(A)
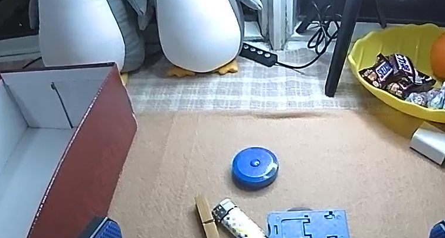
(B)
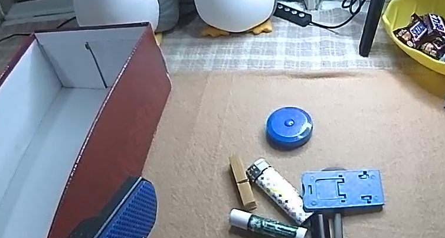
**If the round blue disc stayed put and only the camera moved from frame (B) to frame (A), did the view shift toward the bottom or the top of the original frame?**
the top

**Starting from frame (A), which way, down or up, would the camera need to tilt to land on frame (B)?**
down

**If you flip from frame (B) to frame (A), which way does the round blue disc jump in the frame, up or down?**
down

